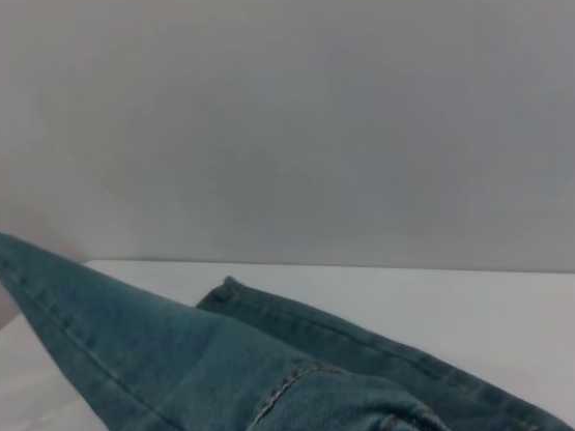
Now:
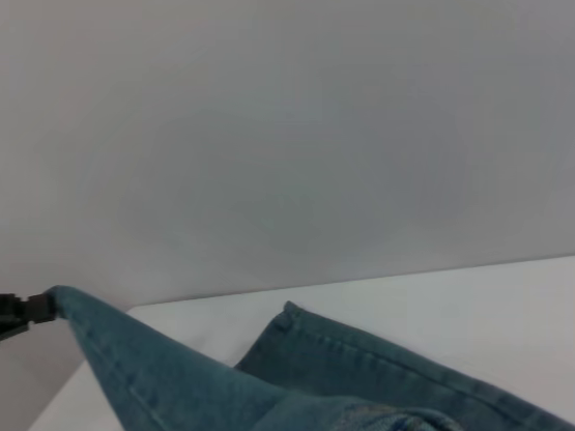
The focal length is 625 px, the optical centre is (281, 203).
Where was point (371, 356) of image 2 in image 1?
[306, 323]
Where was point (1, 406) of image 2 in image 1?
out of view
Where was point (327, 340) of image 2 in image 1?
[266, 308]
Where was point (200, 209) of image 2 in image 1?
[159, 169]
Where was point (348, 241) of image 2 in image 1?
[300, 217]
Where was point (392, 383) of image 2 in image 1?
[322, 349]
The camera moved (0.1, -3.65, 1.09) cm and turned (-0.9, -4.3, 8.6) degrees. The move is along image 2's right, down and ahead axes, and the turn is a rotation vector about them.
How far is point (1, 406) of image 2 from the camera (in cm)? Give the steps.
Same point in image 1: out of view, so can't triangulate
Depth ≈ 138.7 cm
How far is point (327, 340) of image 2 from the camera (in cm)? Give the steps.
Same point in image 1: (266, 308)
Lens distortion: small
Without the rotation = (266, 308) rotated by (0.9, 4.3, -8.6) degrees = (328, 296)
Shift in y = 296 - 340 = -44 px
Pixels from centre = 296 - 203 = 93 px
Depth = (focal length * move down - pixels from centre * move ahead) / shift = (625 * (-3.65) - 93 * 1.09) / (-44) = (-2281.25 - 101.37) / (-44) = -2382.62 / (-44) = 54.2 cm
